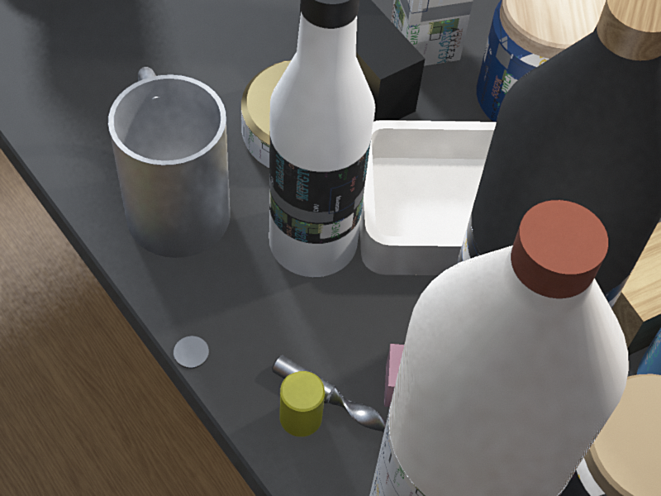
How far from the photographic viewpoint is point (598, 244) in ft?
1.19

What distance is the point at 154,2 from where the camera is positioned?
846mm

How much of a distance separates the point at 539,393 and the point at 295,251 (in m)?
0.32

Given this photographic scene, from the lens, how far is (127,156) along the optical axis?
639mm

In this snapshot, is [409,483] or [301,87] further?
[301,87]

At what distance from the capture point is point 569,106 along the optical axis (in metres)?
0.46

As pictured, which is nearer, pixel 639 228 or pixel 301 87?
pixel 639 228

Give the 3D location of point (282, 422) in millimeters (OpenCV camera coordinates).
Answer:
(-29, 105, 650)

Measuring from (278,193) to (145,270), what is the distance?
11.7 centimetres

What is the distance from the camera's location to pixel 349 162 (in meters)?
0.62

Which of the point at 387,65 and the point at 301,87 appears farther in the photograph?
the point at 387,65

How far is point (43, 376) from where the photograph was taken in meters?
1.65

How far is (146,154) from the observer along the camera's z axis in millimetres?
721

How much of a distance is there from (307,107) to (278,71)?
0.19 metres

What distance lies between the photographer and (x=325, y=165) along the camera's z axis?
0.61 m

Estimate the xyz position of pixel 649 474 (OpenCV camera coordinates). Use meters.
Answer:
(0.149, 0.105, 0.504)

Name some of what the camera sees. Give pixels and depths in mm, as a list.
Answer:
- mug [176, 189]: 655 mm
- bottle [320, 144]: 599 mm

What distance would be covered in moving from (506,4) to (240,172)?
216mm
